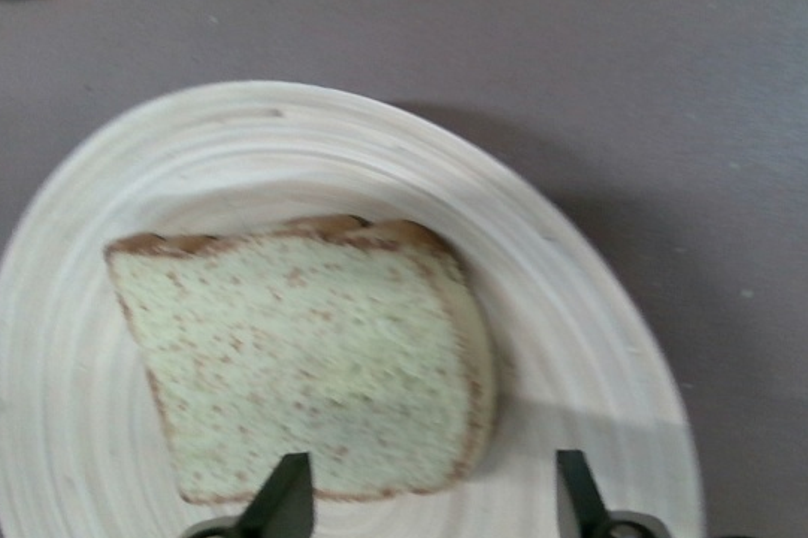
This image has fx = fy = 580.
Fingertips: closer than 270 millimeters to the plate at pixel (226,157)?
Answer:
Yes
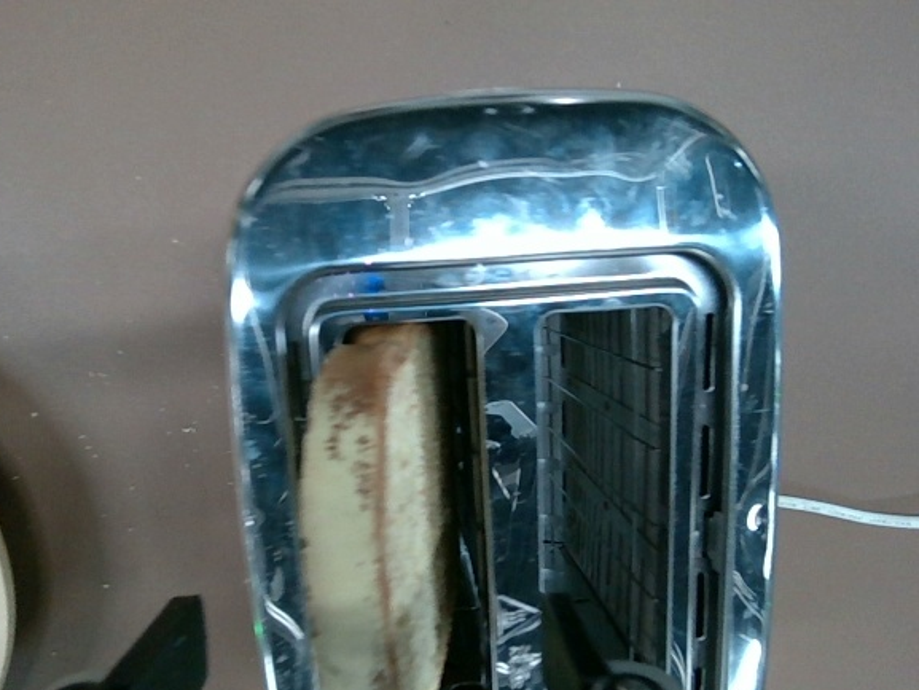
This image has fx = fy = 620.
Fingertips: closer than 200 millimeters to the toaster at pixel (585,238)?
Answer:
Yes
